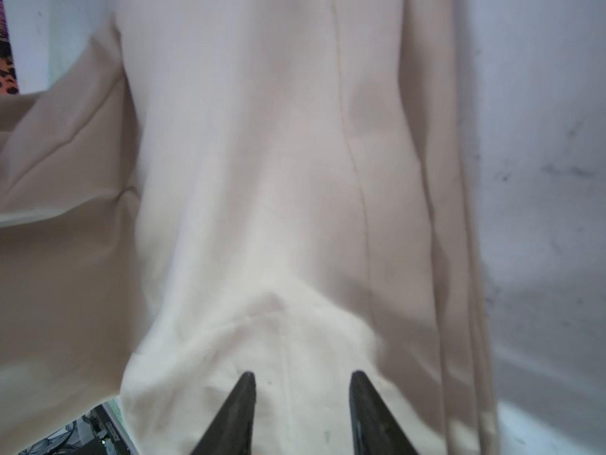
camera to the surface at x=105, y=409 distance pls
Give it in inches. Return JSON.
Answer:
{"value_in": 16.8}
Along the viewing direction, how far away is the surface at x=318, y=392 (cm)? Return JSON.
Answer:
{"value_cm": 12.0}
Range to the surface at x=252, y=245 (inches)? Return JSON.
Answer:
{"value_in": 4.6}
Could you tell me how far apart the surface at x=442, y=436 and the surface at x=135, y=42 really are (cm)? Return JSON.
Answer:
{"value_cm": 23.0}
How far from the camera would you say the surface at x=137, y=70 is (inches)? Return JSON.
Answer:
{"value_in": 6.0}
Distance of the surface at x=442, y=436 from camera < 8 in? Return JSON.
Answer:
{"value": true}
